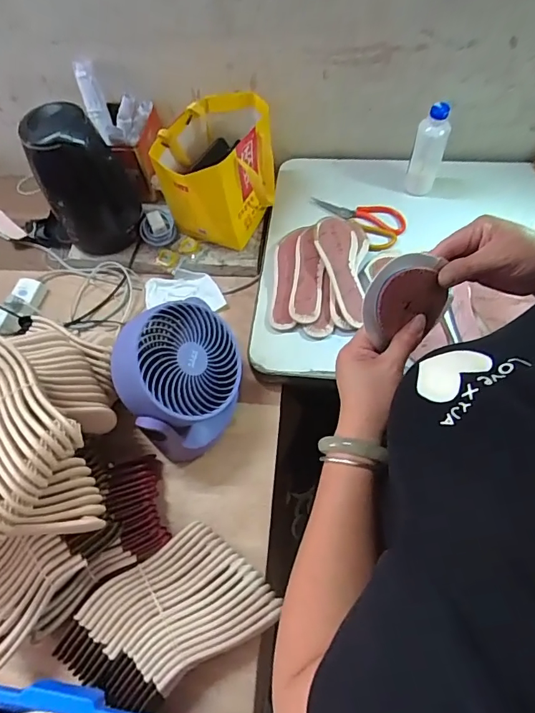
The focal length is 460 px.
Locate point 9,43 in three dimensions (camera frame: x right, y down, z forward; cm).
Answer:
(-47.2, -57.1, 83.4)

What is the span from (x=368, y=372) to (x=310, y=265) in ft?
1.461

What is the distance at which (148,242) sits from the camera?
92.6cm

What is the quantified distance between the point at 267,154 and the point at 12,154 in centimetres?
66.5

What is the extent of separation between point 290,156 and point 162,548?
0.815 metres

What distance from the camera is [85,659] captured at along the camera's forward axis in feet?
1.900

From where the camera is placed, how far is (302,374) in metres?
0.769

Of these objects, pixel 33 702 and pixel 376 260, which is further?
pixel 376 260

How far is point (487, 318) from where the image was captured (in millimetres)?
753

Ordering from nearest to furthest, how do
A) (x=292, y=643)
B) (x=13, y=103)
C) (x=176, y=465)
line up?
(x=292, y=643) → (x=176, y=465) → (x=13, y=103)

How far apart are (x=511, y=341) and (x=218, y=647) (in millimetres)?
513

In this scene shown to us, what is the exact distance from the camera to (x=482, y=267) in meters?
0.417

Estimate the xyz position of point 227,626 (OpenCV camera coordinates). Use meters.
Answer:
(-0.053, 0.356, 0.603)

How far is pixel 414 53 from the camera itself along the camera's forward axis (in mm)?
802

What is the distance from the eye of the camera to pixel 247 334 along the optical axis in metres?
0.860

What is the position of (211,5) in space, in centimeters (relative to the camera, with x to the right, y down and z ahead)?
(-10.4, -64.4, 84.0)

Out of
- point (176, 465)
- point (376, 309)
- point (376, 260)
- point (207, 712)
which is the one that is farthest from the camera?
point (376, 260)

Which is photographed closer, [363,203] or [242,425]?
[242,425]

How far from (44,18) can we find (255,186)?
0.457 m

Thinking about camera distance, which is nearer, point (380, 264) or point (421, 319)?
point (421, 319)

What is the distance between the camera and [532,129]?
89.2 cm

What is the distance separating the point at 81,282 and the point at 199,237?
26.4 centimetres

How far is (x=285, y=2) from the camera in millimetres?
725
